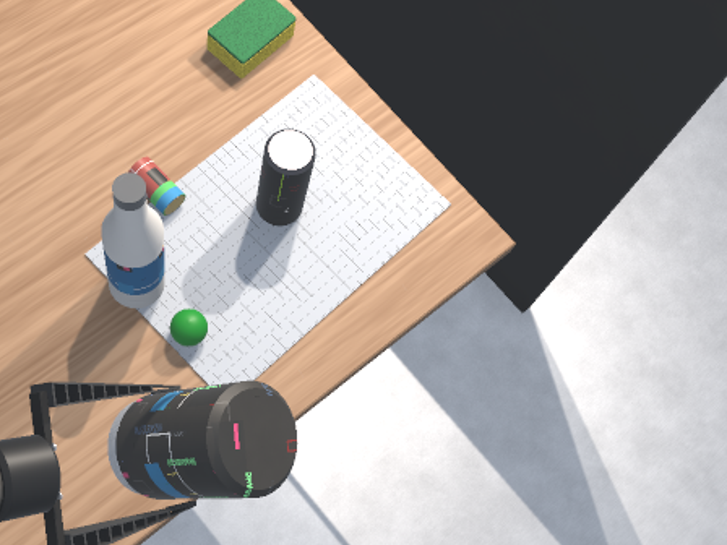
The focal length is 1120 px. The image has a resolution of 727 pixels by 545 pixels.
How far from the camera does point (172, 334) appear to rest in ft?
3.793

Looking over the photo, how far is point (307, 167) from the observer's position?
1133mm

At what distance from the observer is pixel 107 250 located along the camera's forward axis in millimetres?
1066

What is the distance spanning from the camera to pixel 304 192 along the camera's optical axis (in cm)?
118.8

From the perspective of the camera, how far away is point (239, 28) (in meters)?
1.296

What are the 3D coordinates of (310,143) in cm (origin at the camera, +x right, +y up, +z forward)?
(-5.4, 13.2, 114.1)

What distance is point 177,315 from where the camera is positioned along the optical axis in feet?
3.791

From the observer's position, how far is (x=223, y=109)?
129.6 cm

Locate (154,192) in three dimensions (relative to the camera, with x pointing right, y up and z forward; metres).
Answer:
(-0.227, 0.088, 1.208)

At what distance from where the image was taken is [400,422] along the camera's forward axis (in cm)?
193.1

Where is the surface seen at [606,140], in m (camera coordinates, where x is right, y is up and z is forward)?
(0.330, 0.181, 1.548)

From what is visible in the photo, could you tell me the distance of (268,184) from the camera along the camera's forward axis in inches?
45.82
